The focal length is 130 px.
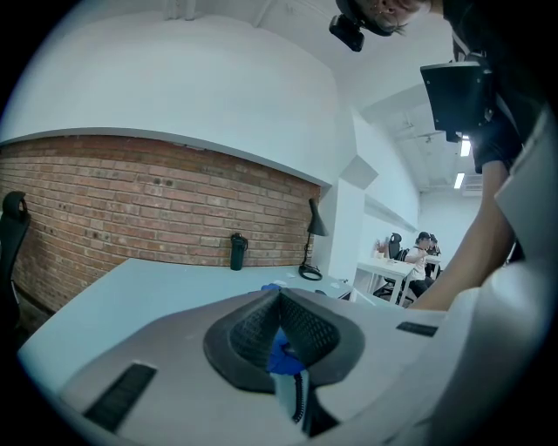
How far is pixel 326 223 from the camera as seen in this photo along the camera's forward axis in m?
1.011

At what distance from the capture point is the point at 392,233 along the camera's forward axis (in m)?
1.960

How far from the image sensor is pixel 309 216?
3.458 ft

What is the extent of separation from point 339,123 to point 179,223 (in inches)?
56.37

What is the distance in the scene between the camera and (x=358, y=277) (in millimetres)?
1469

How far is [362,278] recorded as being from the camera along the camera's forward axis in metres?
1.516

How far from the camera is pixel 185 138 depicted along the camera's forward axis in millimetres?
515

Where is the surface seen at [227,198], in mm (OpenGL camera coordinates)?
(-306, 141, -738)

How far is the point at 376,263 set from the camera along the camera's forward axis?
1.249 meters

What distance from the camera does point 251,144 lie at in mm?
649

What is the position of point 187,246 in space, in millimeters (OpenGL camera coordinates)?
(-508, -139, -642)

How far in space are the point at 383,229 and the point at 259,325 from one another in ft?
7.881

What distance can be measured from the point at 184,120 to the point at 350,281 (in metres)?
1.636

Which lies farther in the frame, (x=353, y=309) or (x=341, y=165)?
(x=341, y=165)

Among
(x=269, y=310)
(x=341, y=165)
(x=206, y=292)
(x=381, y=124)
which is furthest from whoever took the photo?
(x=381, y=124)

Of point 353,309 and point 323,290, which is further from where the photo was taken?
point 323,290

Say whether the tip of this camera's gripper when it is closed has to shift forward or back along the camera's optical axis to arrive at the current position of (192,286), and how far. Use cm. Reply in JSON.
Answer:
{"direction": "forward", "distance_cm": 34.8}

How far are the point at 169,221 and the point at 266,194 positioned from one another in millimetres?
600

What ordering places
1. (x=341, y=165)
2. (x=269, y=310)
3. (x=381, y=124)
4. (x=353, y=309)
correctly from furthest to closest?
(x=381, y=124) → (x=341, y=165) → (x=269, y=310) → (x=353, y=309)

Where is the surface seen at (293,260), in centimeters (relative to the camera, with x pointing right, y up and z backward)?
(11.0, -30.2, -99.4)

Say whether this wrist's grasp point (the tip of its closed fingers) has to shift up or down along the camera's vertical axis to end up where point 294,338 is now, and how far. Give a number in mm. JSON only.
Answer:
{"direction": "down", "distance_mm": 36}

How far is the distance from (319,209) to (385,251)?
1.698 m

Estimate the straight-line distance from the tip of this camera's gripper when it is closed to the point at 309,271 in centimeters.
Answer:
80.7

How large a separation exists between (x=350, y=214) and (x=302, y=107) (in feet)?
3.050

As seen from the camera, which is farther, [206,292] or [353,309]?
[206,292]

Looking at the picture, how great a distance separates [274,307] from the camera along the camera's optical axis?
0.097 meters

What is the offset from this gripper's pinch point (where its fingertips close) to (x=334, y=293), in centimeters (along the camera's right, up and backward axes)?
(26.3, -30.2, -46.4)
